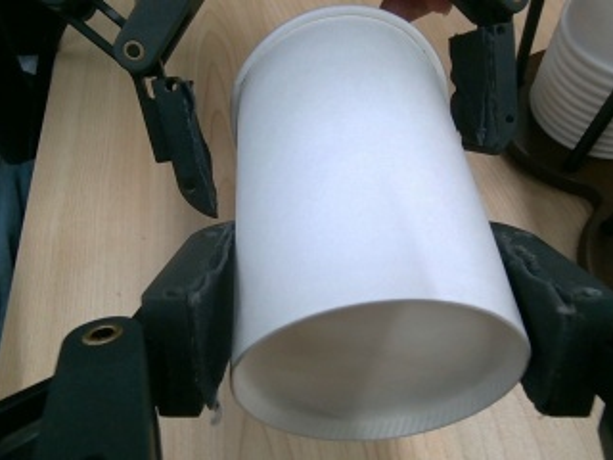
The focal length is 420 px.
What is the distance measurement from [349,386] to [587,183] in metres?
0.182

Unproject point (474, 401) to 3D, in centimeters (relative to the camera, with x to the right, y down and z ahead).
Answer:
(3.4, 3.5, 8.3)

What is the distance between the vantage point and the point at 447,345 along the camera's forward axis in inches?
2.90

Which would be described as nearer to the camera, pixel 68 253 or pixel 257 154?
pixel 257 154

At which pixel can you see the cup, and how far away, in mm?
[361, 238], 69 mm

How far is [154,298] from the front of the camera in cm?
6.8

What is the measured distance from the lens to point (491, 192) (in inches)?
8.56

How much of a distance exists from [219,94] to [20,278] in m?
0.164

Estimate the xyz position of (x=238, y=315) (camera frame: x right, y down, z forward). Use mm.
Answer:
(-13, 16, 78)

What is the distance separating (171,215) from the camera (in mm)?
243

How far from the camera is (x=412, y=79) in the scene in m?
0.097

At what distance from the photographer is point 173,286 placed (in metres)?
0.071

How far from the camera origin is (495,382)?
0.257 feet

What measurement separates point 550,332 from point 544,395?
0.012m

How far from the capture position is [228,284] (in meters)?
0.081

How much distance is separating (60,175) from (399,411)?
10.50 inches

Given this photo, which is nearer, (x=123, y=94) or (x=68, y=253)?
(x=68, y=253)

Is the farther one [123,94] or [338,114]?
[123,94]
